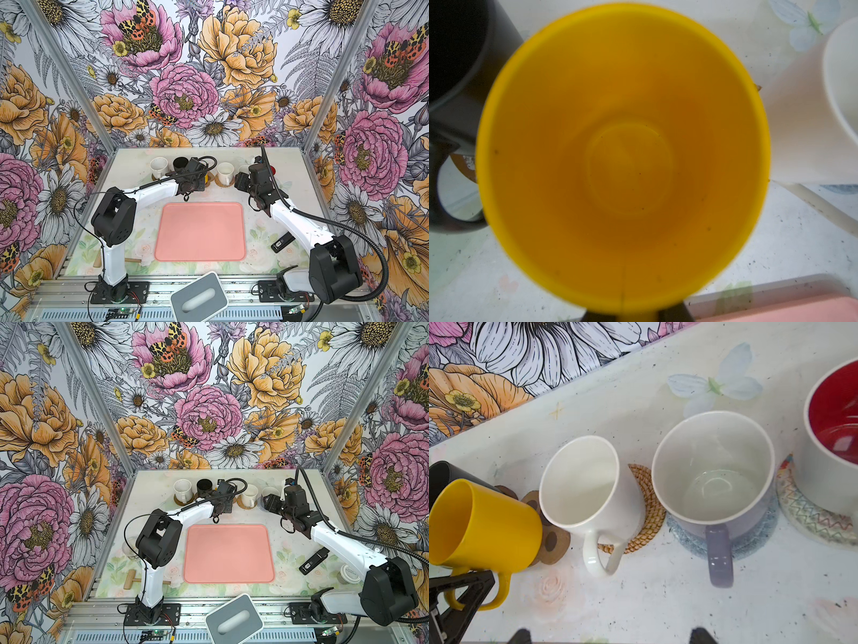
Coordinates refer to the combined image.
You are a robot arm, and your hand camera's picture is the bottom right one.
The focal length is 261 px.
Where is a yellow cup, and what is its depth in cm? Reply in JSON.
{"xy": [482, 525], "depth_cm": 24.5}
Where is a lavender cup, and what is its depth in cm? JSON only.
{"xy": [712, 472], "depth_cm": 27.2}
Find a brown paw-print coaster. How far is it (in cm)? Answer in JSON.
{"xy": [553, 543], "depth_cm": 34.3}
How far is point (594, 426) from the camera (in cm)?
39.7
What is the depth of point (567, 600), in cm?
31.1
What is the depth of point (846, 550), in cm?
21.1
